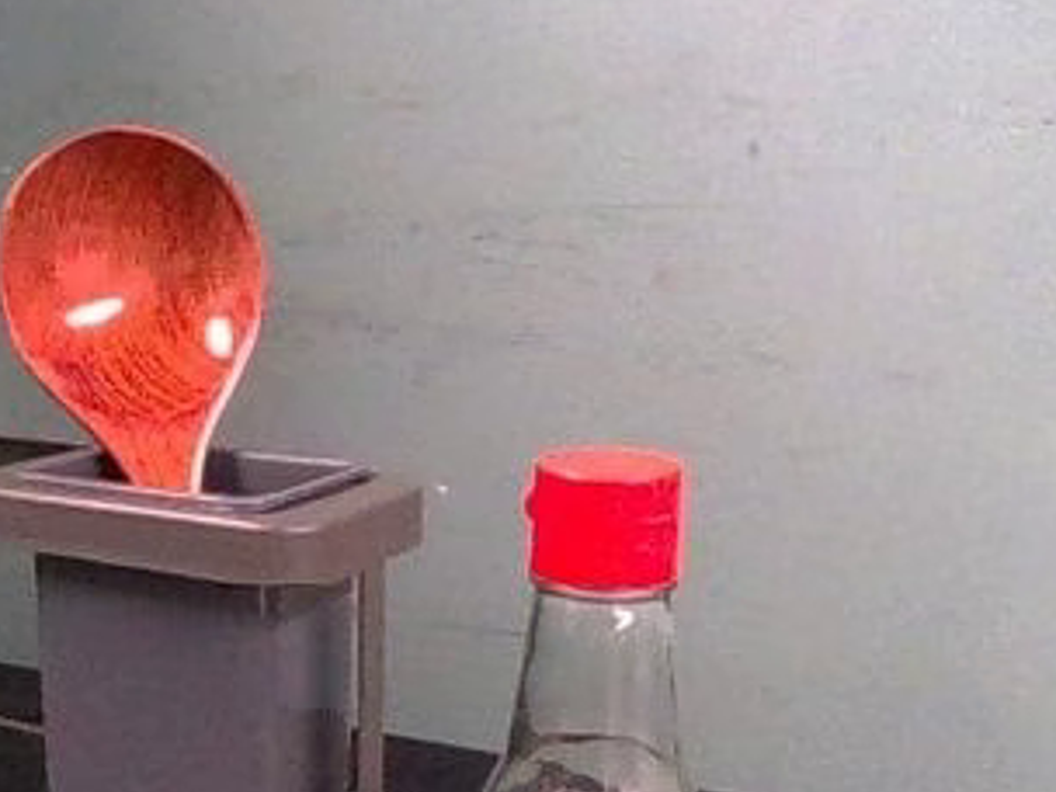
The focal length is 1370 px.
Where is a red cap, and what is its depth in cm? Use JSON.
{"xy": [602, 505], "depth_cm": 25.2}
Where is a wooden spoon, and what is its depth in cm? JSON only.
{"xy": [130, 262], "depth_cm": 32.4}
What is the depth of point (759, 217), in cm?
75.4
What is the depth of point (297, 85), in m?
0.849
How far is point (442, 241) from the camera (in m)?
0.832
